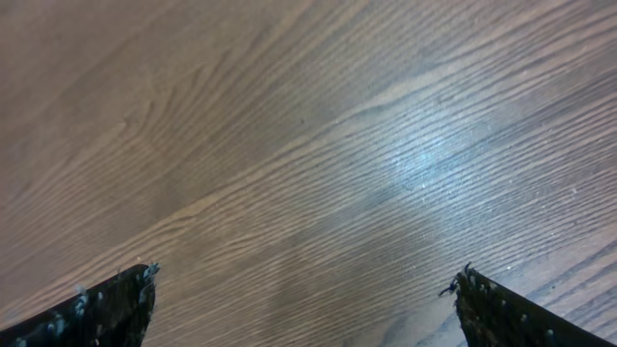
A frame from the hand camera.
depth of the spot at pixel column 301, row 297
In cm, please. Reply in plain English.
Its depth is about 25.7 centimetres.
How far from the camera would you say the spot at pixel column 114, row 146 is in cm? Reply in plain English.
Roughly 33.7 centimetres.
In three-dimensional space, how far apart are the spot at pixel column 101, row 297 and the spot at pixel column 238, row 237 in cm? Reply in plain English.
Roughly 21.0 centimetres in a straight line.
the depth at the spot at pixel column 40, row 86 in cm? Reply in plain English.
The spot at pixel column 40, row 86 sits about 38.5 centimetres away.
how far away is the spot at pixel column 502, row 126 from the camera in this shot
In cm, please. Reply in plain English.
Close to 23.3 centimetres.
